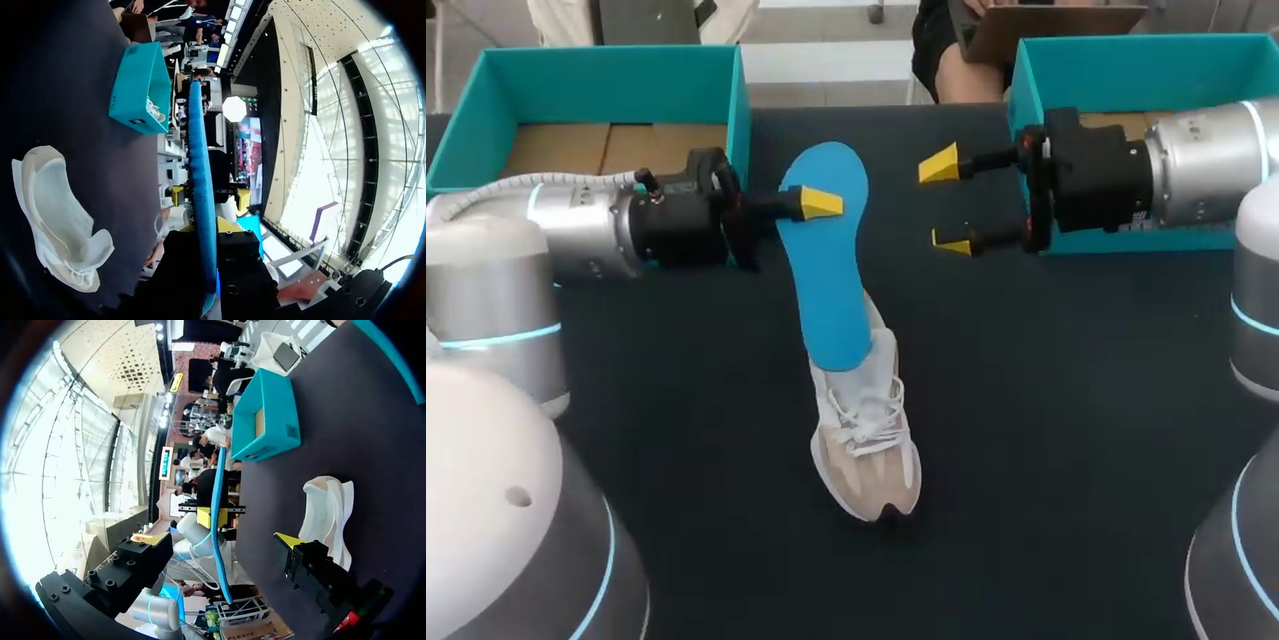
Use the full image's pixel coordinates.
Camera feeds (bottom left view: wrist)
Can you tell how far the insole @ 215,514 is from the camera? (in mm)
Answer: 169 millimetres
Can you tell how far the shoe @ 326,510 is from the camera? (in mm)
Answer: 225 millimetres
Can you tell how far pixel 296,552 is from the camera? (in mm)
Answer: 70 millimetres
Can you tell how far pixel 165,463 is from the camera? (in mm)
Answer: 6639 millimetres
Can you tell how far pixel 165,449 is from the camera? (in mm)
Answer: 6444 millimetres
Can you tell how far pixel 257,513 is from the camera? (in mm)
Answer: 683 millimetres
